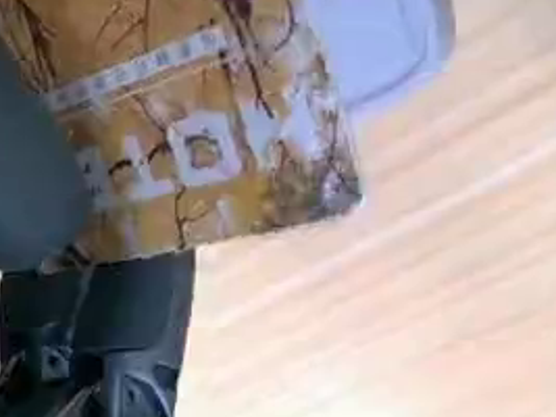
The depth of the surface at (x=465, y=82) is 203 mm.
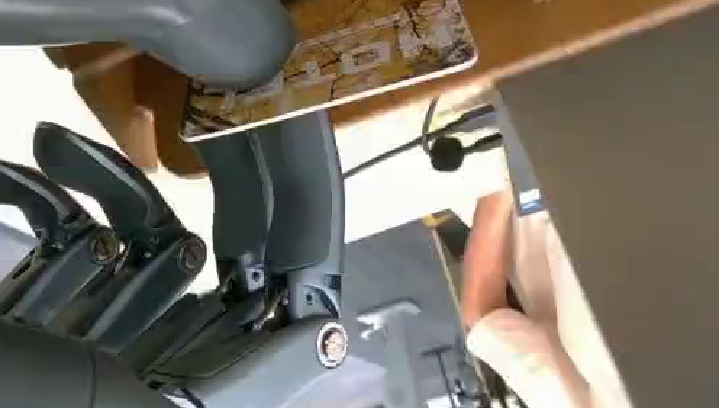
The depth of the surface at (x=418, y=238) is 2788 mm.
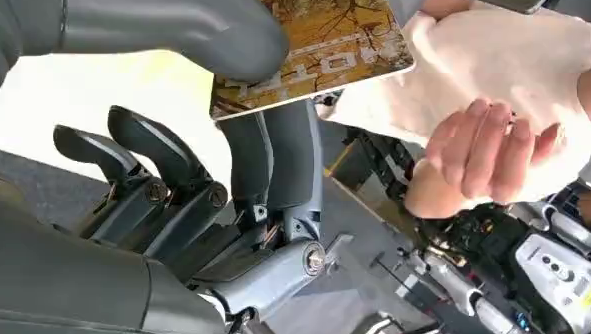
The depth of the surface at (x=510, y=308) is 1787 mm.
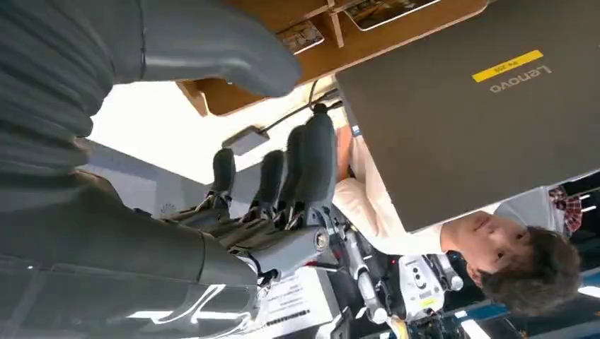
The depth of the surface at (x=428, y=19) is 191 mm.
